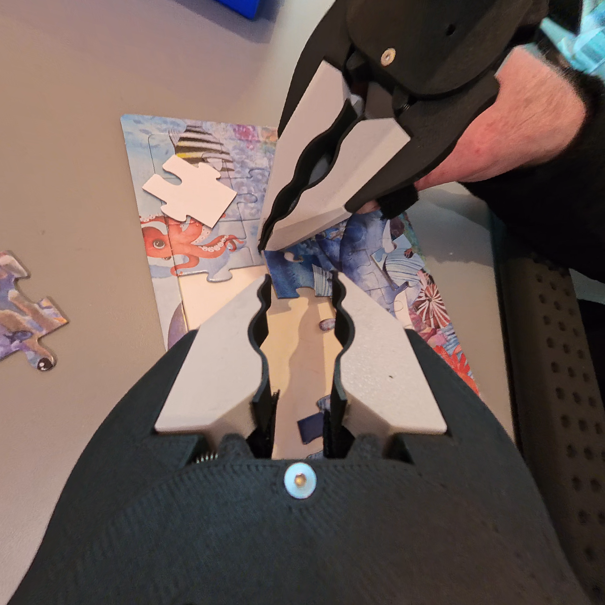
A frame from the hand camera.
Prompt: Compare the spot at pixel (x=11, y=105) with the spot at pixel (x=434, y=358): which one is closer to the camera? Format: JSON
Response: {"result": "spot at pixel (x=434, y=358)"}

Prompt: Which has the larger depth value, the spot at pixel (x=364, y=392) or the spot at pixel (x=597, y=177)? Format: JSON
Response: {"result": "spot at pixel (x=597, y=177)"}

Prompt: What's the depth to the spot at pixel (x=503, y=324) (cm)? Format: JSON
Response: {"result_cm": 24.5}

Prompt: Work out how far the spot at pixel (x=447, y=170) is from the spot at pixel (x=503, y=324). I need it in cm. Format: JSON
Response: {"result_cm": 17.3}

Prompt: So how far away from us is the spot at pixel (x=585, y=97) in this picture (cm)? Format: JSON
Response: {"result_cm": 15.2}

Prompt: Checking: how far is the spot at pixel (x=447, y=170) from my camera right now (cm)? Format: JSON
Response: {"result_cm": 15.1}

